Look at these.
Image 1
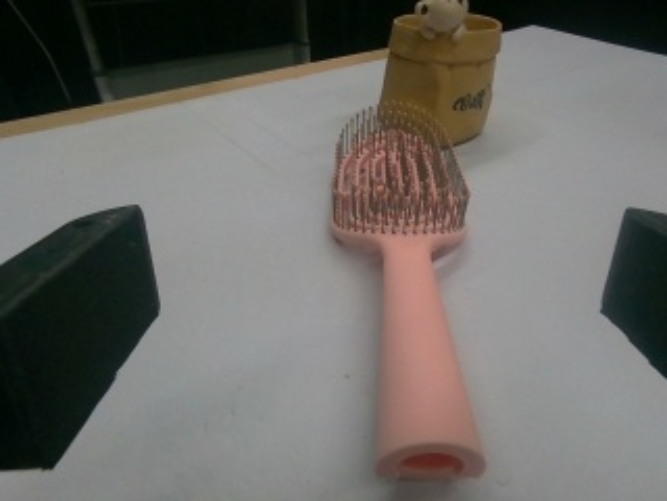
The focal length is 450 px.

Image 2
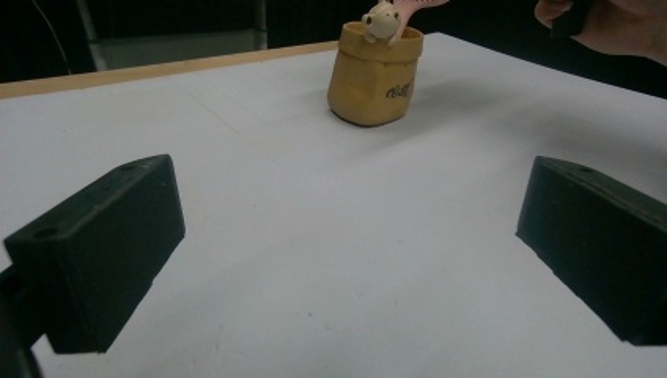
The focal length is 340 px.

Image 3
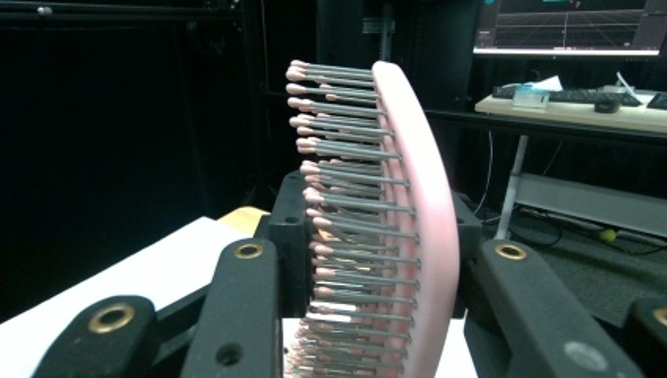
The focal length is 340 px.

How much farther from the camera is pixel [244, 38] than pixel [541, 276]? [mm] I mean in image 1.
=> 1549
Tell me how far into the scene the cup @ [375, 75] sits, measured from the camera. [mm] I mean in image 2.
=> 291
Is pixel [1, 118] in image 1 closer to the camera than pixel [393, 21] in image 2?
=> No.
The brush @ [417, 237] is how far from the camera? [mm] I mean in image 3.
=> 74
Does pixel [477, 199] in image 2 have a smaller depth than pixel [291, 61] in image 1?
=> Yes.
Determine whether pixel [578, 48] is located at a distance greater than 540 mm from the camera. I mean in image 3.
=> Yes.
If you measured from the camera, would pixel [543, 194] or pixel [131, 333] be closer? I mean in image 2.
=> pixel [543, 194]
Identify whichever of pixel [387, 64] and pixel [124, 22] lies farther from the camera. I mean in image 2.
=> pixel [124, 22]
